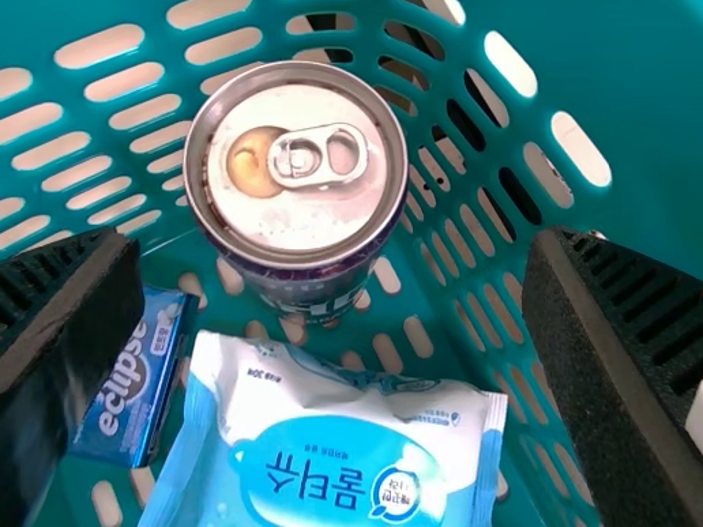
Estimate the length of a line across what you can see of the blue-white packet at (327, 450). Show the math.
Actual size ≈ 13.4 cm
Edge pixels: (180, 431), (495, 472)
Apparent size = sqrt((495 - 180)^2 + (472 - 431)^2) = 318 px
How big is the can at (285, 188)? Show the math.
Actual size ≈ 5.7 cm
Edge pixels: (242, 274), (345, 73)
Apparent size = sqrt((345 - 242)^2 + (274 - 73)^2) = 226 px
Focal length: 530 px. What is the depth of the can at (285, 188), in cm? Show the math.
Distance = focal length * actual size / apparent size = 530 * 5.7 / 226 = 13.4 cm
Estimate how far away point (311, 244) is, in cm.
12.8
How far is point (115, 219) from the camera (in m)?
0.23
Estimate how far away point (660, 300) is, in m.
0.09
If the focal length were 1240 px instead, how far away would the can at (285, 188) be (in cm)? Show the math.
Distance = focal length * actual size / apparent size = 1240 * 5.7 / 226 = 31.3 cm
